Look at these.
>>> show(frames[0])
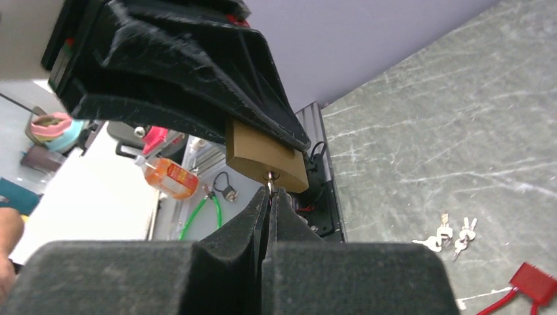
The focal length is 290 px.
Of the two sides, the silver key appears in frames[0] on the right.
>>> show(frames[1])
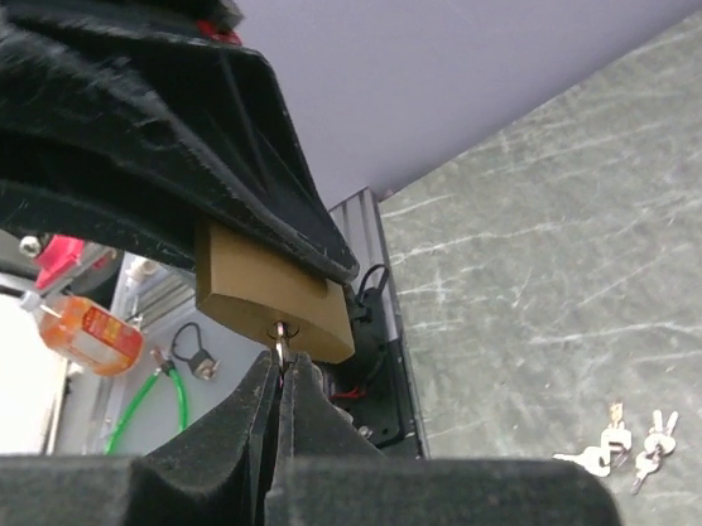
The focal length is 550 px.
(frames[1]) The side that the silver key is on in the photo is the right.
